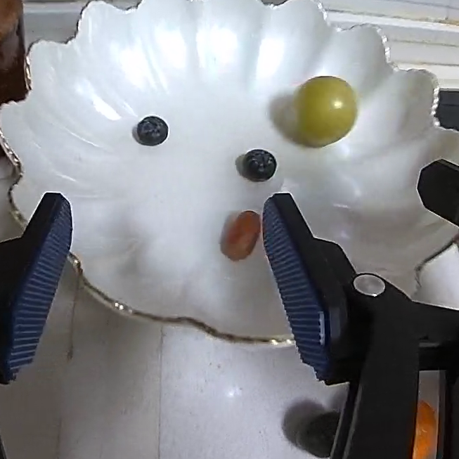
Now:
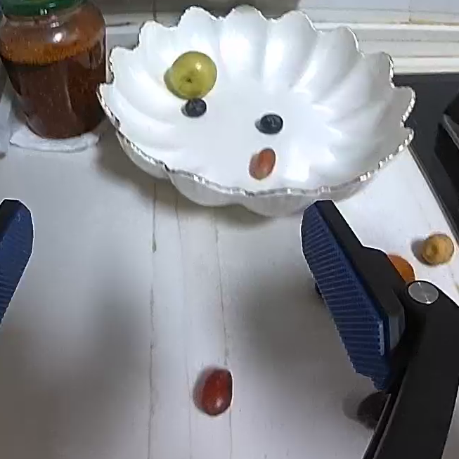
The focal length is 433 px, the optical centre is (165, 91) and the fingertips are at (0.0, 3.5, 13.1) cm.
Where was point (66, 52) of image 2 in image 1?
out of view
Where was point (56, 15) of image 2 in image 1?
out of view
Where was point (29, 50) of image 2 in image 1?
out of view
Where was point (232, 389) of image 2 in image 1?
out of view
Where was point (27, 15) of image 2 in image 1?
out of view
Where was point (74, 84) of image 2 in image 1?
out of view
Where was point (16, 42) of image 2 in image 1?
out of view
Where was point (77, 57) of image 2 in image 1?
out of view
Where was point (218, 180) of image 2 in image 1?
[174, 252]
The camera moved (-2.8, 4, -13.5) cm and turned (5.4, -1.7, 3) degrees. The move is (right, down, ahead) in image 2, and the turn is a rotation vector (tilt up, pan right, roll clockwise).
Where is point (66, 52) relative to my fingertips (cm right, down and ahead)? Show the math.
Same point in image 1: out of view, so can't triangulate
Depth ≈ 36.1 cm
Right of the camera ≈ -8.4 cm
Down from the camera ≈ -3.4 cm
From the fingertips = (right, down, depth) - fingertips = (-8.4, -3.4, 36.1) - (0.0, 3.5, 13.1) = (-8.4, -6.9, 23.0) cm
Between the fingers? no
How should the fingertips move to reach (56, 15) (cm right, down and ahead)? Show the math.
Same point in image 1: out of view, so can't triangulate
Depth ≈ 34.9 cm
Right of the camera ≈ -9.1 cm
Down from the camera ≈ -6.3 cm
From the fingertips = (right, down, depth) - fingertips = (-9.1, -6.3, 34.9) - (0.0, 3.5, 13.1) = (-9.1, -9.8, 21.8) cm
Between the fingers? no
